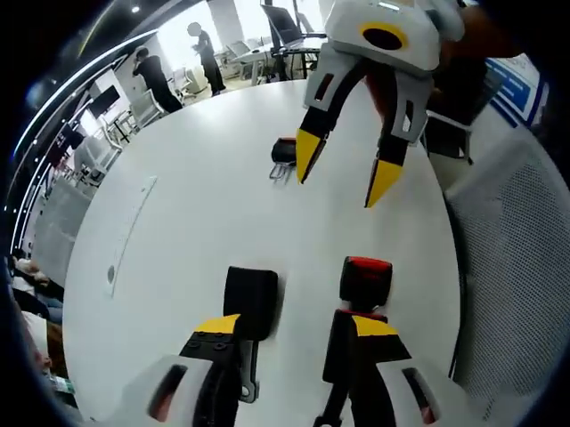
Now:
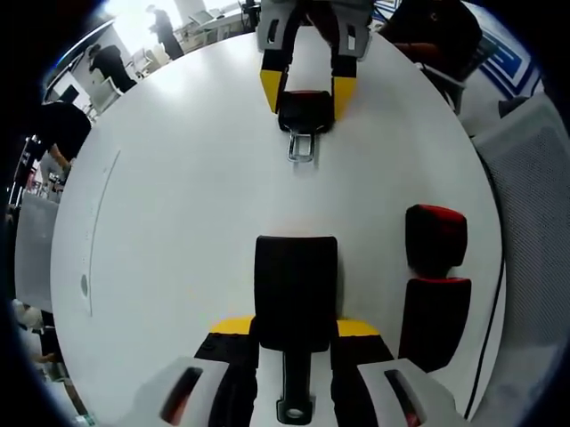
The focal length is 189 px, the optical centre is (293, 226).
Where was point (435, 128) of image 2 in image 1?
[403, 187]
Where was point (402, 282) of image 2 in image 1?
[332, 310]
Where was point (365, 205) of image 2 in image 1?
[316, 251]
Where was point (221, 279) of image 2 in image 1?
[214, 285]
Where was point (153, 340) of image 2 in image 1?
[158, 319]
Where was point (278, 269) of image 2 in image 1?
[242, 281]
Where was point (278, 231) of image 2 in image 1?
[254, 261]
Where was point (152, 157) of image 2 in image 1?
[183, 191]
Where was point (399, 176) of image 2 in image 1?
[350, 232]
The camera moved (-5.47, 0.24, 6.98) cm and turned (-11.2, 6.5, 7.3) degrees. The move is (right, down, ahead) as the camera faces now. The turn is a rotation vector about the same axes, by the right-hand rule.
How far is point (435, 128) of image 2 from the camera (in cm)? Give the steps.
Match in image 1: (403, 187)
Lens distortion: too large to triangulate
Depth ≈ 15.8 cm
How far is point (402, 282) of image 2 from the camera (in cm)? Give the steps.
Match in image 1: (332, 310)
Lens distortion: too large to triangulate
Depth ≈ 12.4 cm
